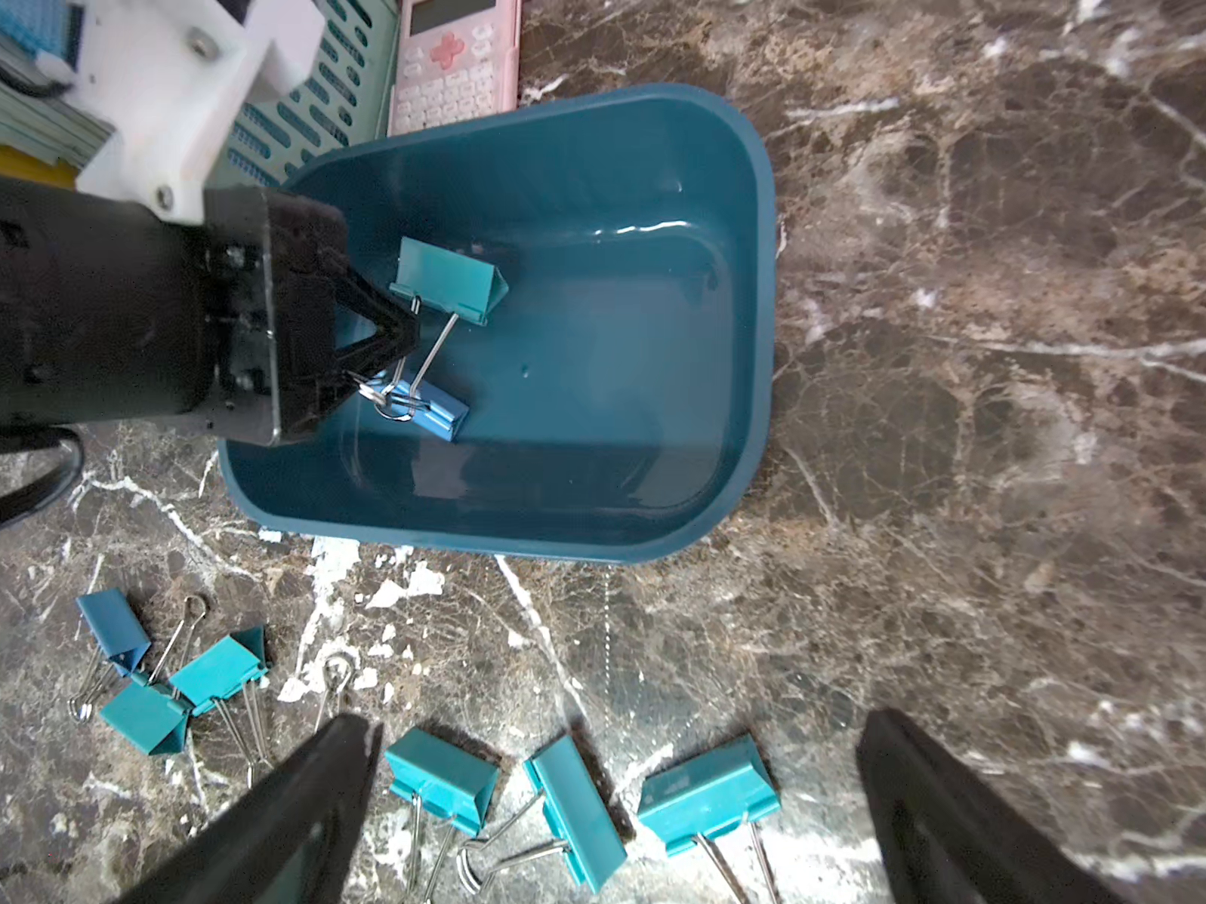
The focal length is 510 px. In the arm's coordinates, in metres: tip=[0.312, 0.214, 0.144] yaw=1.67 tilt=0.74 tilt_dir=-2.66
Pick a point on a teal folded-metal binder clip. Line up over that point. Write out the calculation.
Teal folded-metal binder clip: pixel (714, 794)
Where the gripper would land: (709, 648)
Error right in the image ≈ 0.001 m
Error up in the image ≈ -0.048 m
Image right, in the arm's axes = (cos(yaw), sin(yaw)) = (cos(1.67), sin(1.67)) = (-0.099, 0.995)
Image up, in the arm's axes = (-sin(yaw), cos(yaw)) = (-0.995, -0.099)
Move = error right × image right + error up × image up = 0.001 × (-0.099, 0.995) + (-0.048) × (-0.995, -0.099) = (0.048, 0.006) m
New position = tip + move = (0.312, 0.214) + (0.048, 0.006) = (0.360, 0.220) m
Length of the move = √(0.048² + 0.006²) = 0.048 m
Already lined up (within 0.02 m)? 0.048 ≥ 0.02, so no
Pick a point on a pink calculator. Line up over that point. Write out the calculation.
Pink calculator: pixel (457, 80)
Where the gripper would land: (709, 648)
Error right in the image ≈ -0.130 m
Error up in the image ≈ 0.283 m
Image right, in the arm's axes = (cos(yaw), sin(yaw)) = (cos(1.67), sin(1.67)) = (-0.099, 0.995)
Image up, in the arm's axes = (-sin(yaw), cos(yaw)) = (-0.995, -0.099)
Move = error right × image right + error up × image up = -0.130 × (-0.099, 0.995) + 0.283 × (-0.995, -0.099) = (-0.269, -0.157) m
New position = tip + move = (0.312, 0.214) + (-0.269, -0.157) = (0.043, 0.057) m
Length of the move = √((-0.269)² + (-0.157)²) = 0.311 m
Already lined up (within 0.02 m)? 0.311 ≥ 0.02, so no
